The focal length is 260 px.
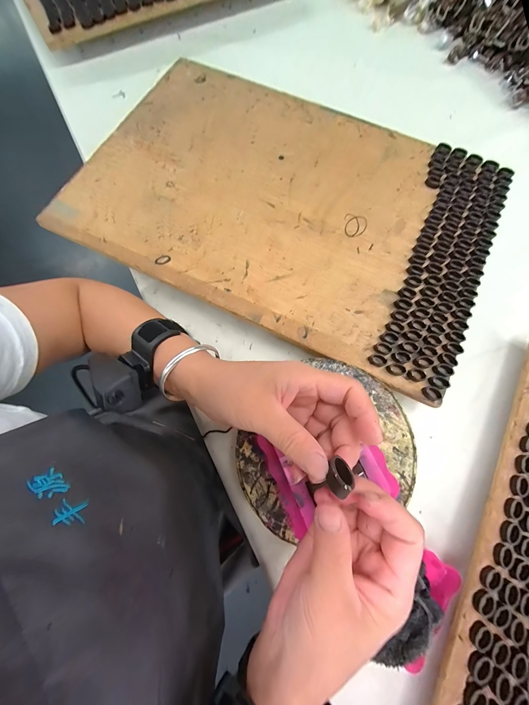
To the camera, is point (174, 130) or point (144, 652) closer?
point (144, 652)

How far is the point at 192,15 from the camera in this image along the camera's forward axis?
476 mm

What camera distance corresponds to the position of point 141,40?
1.607 ft

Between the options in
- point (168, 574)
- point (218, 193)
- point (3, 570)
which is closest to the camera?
point (3, 570)

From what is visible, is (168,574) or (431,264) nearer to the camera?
(168,574)

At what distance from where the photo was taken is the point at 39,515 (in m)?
0.142

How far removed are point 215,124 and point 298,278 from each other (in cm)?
29.1

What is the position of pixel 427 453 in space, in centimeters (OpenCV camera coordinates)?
(21.1, 13.0, 33.5)

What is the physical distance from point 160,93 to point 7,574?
1.959ft

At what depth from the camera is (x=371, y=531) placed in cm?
16.6

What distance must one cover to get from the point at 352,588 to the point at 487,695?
0.846 feet

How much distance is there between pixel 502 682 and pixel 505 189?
1.896 feet

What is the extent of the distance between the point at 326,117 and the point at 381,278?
294mm

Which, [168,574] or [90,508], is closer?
[90,508]

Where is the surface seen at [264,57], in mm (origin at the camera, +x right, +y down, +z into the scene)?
(0, -607, 532)

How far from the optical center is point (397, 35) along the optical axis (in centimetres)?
53.4

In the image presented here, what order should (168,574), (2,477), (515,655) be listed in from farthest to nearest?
(515,655) → (168,574) → (2,477)

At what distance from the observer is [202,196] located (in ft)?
1.236

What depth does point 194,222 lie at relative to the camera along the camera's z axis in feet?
1.197

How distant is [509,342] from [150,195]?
565 mm

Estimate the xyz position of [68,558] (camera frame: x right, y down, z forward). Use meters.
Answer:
(-0.104, 0.109, 0.137)

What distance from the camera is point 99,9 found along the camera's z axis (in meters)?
0.436

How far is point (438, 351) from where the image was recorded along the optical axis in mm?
322
